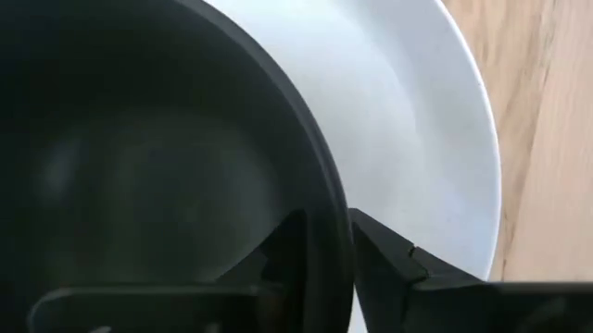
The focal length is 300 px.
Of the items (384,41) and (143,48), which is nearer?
(143,48)

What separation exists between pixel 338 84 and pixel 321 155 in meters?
0.077

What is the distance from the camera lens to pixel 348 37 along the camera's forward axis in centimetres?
13.6

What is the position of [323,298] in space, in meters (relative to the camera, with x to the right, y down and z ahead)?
(0.007, 0.036, 0.083)

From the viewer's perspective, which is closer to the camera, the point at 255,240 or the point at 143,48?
the point at 143,48

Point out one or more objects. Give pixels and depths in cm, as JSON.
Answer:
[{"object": "plate", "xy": [418, 139], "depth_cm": 13.5}, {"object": "bowl", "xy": [139, 166], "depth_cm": 13.6}]

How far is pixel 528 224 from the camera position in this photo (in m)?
0.136

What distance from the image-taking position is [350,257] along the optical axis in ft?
0.247

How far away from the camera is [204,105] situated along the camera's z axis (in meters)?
0.124

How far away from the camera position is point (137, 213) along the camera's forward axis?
137 millimetres

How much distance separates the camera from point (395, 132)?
13.7 centimetres

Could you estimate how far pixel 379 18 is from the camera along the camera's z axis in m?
0.128

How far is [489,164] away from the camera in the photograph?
0.374 ft

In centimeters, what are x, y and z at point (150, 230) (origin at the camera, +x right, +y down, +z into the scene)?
(-6.7, 2.8, 13.7)

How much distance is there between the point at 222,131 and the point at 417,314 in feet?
0.326

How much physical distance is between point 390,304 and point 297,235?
2.9 cm

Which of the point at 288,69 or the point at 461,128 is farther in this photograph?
the point at 288,69

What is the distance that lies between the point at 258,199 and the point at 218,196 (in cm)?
1.9
